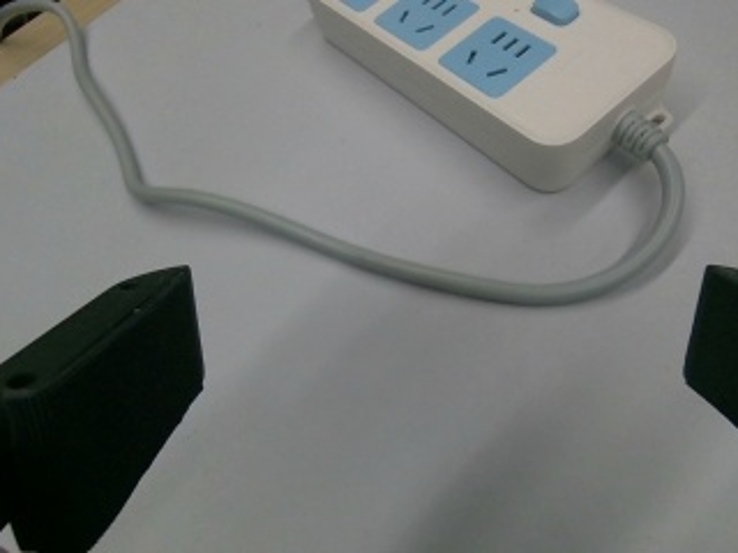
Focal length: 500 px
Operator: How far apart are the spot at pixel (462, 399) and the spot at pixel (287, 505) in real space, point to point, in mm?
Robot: 67
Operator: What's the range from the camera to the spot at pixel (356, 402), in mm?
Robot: 175
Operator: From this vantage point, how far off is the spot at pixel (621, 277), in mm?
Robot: 164
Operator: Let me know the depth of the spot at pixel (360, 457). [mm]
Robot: 167
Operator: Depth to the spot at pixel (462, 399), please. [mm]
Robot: 166
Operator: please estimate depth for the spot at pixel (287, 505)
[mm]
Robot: 167
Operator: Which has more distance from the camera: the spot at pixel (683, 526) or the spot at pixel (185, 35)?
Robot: spot at pixel (185, 35)
